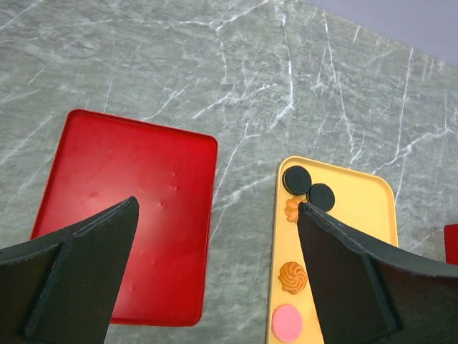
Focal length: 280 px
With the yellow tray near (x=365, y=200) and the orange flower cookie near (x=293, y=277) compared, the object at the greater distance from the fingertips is the yellow tray.
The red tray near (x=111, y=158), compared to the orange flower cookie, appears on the left side in the image.
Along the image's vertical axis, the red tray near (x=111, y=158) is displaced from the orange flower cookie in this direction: up.
